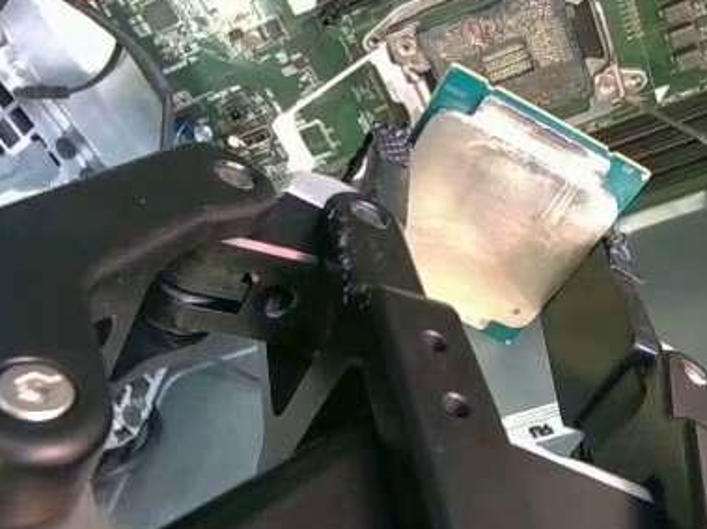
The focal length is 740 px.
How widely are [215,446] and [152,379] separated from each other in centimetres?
4.7

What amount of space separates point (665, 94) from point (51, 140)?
0.273 meters

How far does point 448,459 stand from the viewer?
0.070 metres

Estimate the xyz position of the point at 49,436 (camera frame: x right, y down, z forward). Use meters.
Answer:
(-0.024, 0.014, 0.061)

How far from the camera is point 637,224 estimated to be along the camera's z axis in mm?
331

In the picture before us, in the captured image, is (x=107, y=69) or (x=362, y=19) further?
(x=107, y=69)

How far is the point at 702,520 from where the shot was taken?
78 mm

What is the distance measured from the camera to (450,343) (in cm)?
8.7

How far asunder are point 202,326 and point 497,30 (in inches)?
8.85

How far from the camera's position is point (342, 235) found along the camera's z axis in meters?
0.106

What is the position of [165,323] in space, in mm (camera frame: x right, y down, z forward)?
(-25, 8, 103)

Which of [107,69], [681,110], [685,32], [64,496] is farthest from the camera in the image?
[107,69]

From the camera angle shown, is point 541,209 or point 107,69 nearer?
point 541,209

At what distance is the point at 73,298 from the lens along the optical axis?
0.246 ft

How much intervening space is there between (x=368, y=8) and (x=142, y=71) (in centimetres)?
9.5

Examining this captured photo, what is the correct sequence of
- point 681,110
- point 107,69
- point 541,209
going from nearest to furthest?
point 541,209 < point 681,110 < point 107,69

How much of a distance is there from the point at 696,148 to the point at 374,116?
14.1cm

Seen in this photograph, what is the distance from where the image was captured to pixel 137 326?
0.335 feet

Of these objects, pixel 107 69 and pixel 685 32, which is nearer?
pixel 685 32

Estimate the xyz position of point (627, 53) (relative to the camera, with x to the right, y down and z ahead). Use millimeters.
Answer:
(111, -86, 290)

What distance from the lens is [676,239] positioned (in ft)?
1.024

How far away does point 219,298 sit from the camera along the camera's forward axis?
0.350 feet

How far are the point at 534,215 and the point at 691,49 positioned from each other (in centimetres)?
18.8
